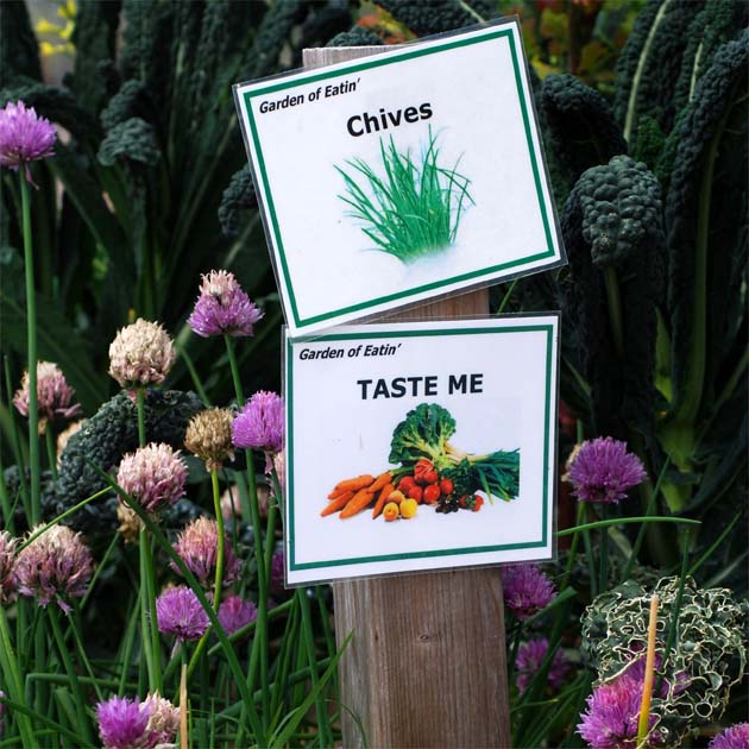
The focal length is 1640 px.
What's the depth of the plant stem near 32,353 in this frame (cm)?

Roughly 90.4 cm.

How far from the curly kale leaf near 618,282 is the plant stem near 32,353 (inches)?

Just about 13.5 in.

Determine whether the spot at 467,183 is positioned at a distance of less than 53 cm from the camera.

no

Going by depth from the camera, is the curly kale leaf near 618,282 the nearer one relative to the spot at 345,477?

no

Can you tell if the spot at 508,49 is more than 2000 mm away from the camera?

no

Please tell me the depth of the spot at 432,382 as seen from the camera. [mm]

844 mm, roughly.

